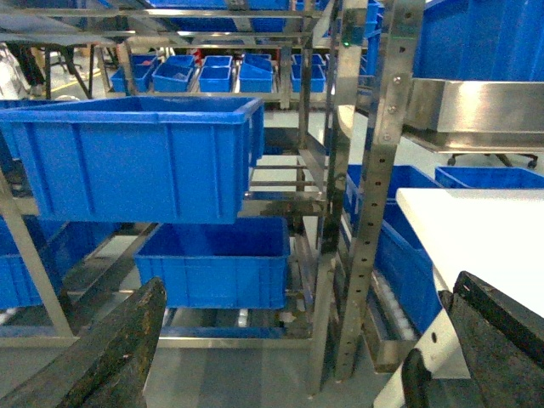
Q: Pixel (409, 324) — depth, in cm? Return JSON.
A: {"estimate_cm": 86.1}
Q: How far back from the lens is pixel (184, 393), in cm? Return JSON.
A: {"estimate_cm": 104.8}
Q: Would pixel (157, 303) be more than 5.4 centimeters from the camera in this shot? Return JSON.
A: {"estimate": true}
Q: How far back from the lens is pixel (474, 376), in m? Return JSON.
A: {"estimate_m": 0.092}
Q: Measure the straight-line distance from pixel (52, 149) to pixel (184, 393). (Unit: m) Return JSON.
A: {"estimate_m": 0.852}
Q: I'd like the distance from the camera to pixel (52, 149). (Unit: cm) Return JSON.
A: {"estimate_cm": 49.5}
